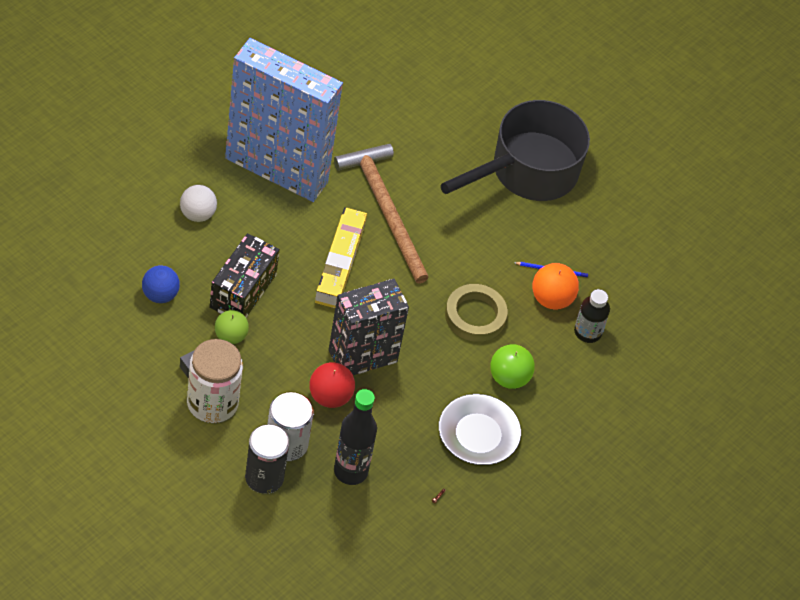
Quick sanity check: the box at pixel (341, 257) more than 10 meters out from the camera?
no

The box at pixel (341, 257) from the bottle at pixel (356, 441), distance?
approximately 0.46 meters

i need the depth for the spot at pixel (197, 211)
approximately 4.23 meters

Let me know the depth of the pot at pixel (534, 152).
approximately 4.46 meters

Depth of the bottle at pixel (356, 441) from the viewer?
approximately 3.88 meters

